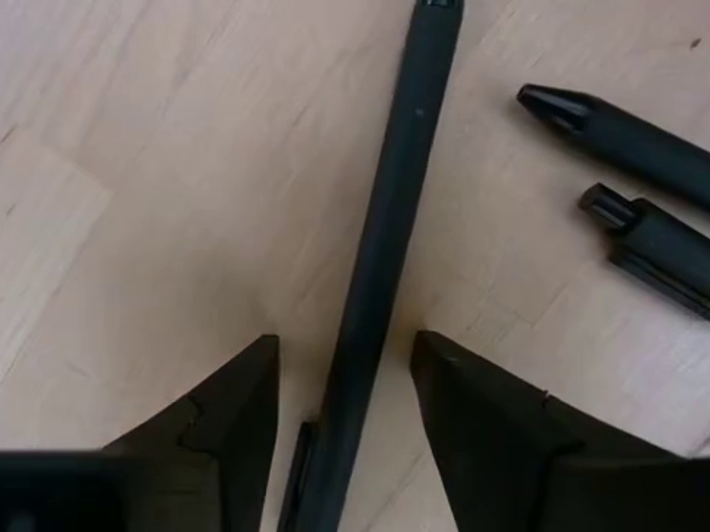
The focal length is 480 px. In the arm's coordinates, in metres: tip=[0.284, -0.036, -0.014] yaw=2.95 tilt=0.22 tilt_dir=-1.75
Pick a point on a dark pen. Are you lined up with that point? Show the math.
Dark pen: pixel (617, 138)
Where the gripper would land: (338, 354)
Gap right in the image: about 0.053 m
Gap up in the image: about 0.047 m
Image right, in the arm's axes = (cos(yaw), sin(yaw)) = (cos(2.95), sin(2.95)) = (-0.982, 0.190)
Image up, in the arm's axes = (-sin(yaw), cos(yaw)) = (-0.190, -0.982)
Move = gap right * image right + gap up * image up = 0.053 * (-0.982, 0.190) + 0.047 * (-0.190, -0.982) = (-0.061, -0.036) m
New position = tip + move = (0.284, -0.036) + (-0.061, -0.036) = (0.223, -0.072) m
Distance to move = sqrt((-0.061)^2 + (-0.036)^2) = 0.071 m
Lined up (within 0.02 m)? 0.071 >= 0.02, so no
